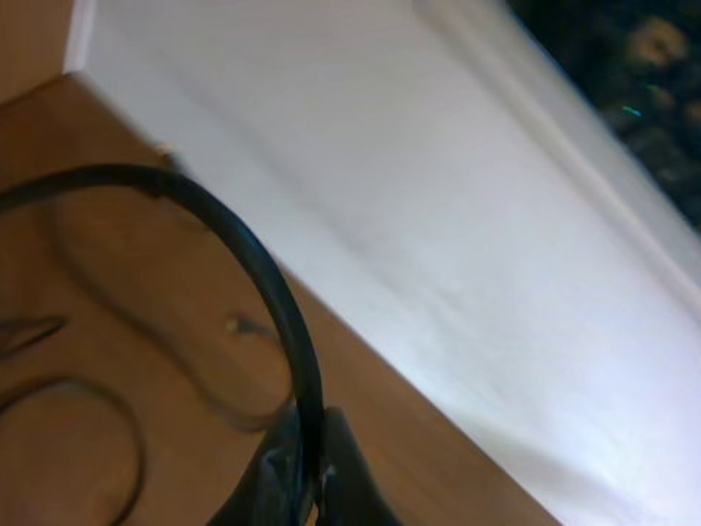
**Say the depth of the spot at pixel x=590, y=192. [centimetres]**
About 39.9 cm.

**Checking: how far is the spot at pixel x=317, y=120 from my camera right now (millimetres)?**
About 468 mm.

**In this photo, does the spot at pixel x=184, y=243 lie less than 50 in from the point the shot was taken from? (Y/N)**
Y.

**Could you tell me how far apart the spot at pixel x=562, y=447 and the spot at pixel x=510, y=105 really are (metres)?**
About 0.484 m.

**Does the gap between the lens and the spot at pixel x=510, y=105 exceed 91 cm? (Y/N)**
N.

